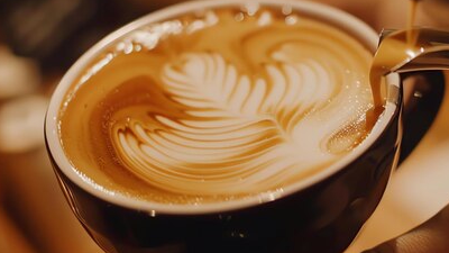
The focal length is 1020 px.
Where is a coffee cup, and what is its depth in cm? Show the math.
Pixel: (240, 172)
Edges: (55, 172), (436, 108)
Span in the image = √((436 - 55)² + (172 - 108)²) = 386 px
Physical span ≈ 11.9 cm
Distance from the camera = focal length · physical span / span in the image = 1020 · 11.9 / 386 = 31.4 cm
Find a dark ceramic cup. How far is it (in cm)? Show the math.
Pixel: (250, 226)
Edges: (89, 233), (432, 115)
Span in the image = √((432 - 89)² + (233 - 115)²) = 363 px
Physical span ≈ 10.3 cm
Distance from the camera = focal length · physical span / span in the image = 1020 · 10.3 / 363 = 28.9 cm
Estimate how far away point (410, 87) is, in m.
0.34
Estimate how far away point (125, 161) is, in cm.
31.3
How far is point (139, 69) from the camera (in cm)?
35.1
